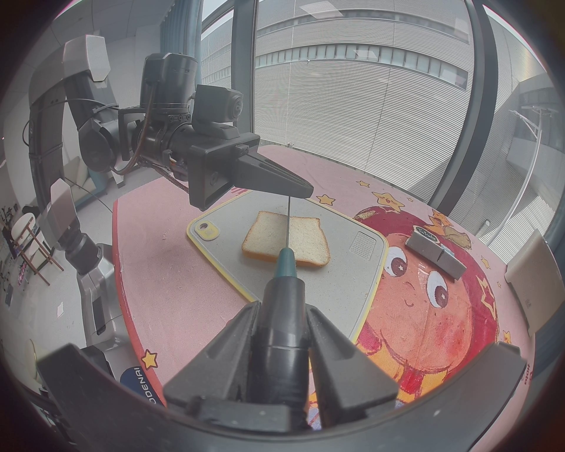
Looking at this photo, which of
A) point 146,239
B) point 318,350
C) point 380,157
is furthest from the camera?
point 380,157

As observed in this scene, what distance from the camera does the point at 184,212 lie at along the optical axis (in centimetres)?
23.8

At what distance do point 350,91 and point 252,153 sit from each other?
0.809 meters

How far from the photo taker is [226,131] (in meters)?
0.113

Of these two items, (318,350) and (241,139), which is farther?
(241,139)

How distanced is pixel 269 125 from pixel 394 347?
50.18 inches

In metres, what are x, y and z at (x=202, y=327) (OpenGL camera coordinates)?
(-0.075, -0.095, -0.117)

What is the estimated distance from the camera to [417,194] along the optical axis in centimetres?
58.6

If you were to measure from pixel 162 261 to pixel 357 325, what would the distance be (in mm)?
237

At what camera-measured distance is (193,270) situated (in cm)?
16.1

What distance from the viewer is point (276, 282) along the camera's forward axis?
7.4 centimetres

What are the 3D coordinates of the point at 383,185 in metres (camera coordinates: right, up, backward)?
(0.283, 0.113, -0.373)

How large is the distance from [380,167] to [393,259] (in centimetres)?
67.7

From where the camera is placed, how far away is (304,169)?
392 millimetres

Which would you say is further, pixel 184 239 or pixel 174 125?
pixel 184 239

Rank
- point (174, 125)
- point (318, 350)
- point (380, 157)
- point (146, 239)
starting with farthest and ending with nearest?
point (380, 157) → point (146, 239) → point (174, 125) → point (318, 350)

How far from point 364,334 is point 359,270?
0.075 m

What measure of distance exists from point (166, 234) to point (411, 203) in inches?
20.55

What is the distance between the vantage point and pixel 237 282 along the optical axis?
6.02 inches

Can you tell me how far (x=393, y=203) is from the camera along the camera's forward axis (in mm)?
308

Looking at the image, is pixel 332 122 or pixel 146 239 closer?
pixel 146 239

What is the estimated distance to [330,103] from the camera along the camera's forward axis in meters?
0.660

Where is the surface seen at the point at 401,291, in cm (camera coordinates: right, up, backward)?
(14.8, -8.2, -15.2)
